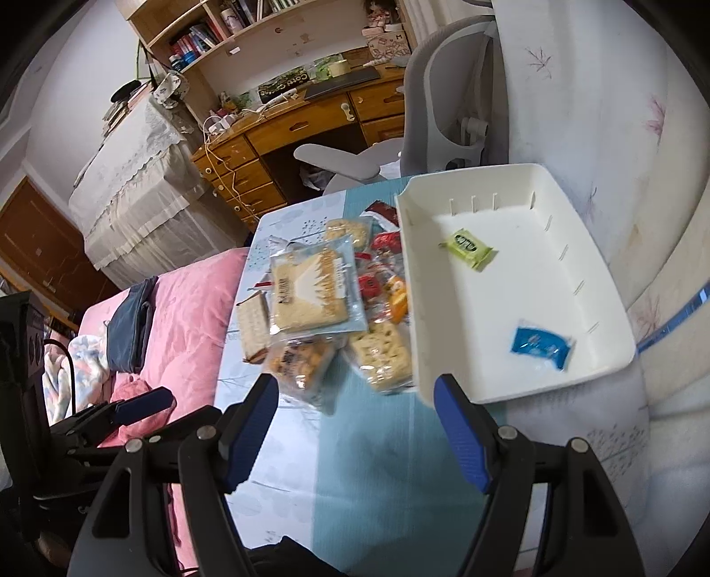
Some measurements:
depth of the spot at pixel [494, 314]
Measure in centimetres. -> About 32.1 cm.
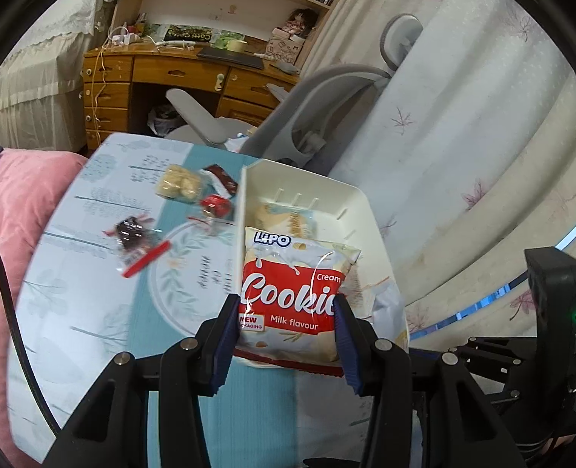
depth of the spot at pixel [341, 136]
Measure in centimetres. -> About 62.7 cm.
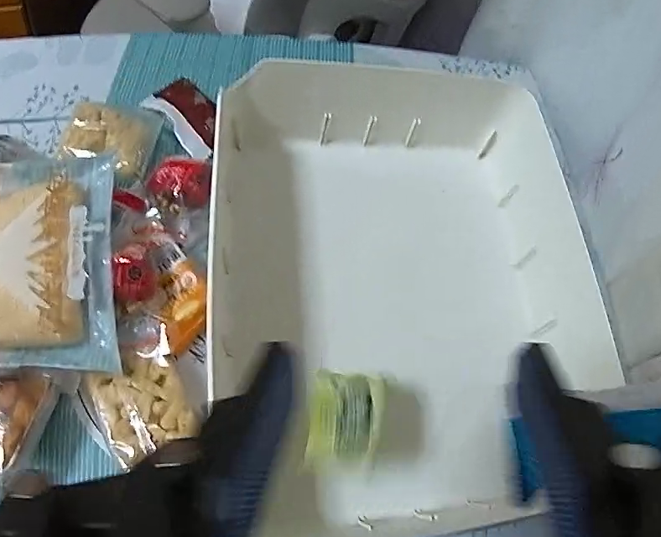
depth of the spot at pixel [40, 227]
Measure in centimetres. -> About 29.0 cm.
